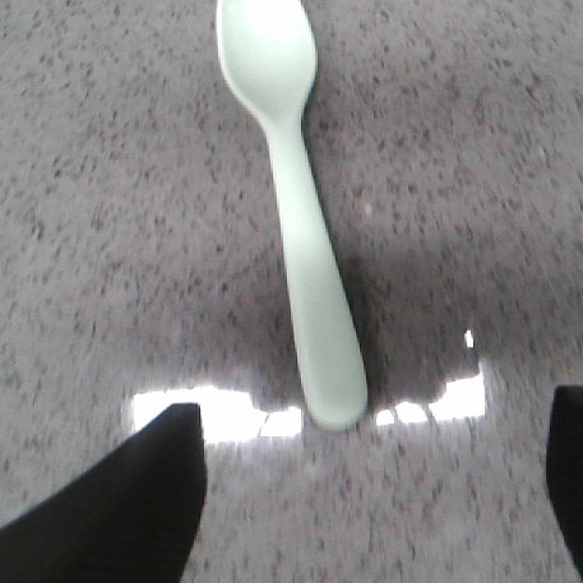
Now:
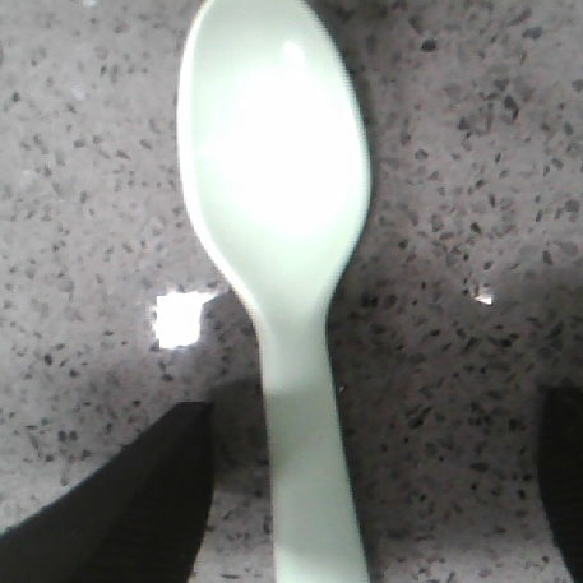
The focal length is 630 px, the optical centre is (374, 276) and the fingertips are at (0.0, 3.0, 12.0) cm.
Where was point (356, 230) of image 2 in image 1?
[312, 71]
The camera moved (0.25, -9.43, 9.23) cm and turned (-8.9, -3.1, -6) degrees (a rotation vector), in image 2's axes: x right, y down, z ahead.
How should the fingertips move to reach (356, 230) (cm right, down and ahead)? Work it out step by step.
Same point in image 1: (312, 71)
Lens distortion: small
With the camera's turn undone = (312, 71) rotated by (8.9, 3.1, 6) degrees = (372, -47)
Disparity in y = -47 - 230 = -277 px
Pixels from centre = -47 - 276 = -323 px
Depth = (focal length * move down - pixels from centre * move ahead) / disparity = (630 * (-9.43) - (-323) * 9.23) / (-277) = (-5940.9 - (-2981.29)) / (-277) = -2959.61 / (-277) = 10.7 cm
Right of the camera = (x - centre x) * depth / focal length = (356 - 374) * 10.7 / 630 = -0.3 cm
Down from the camera = (y - centre y) * depth / focal length = (230 - 276) * 10.7 / 630 = -0.8 cm
From the fingertips = (right, down, depth) - fingertips = (-0.3, -0.8, 10.7) - (0.0, 3.0, 12.0) = (-0.3, -3.8, -1.3) cm
Between the fingers? no
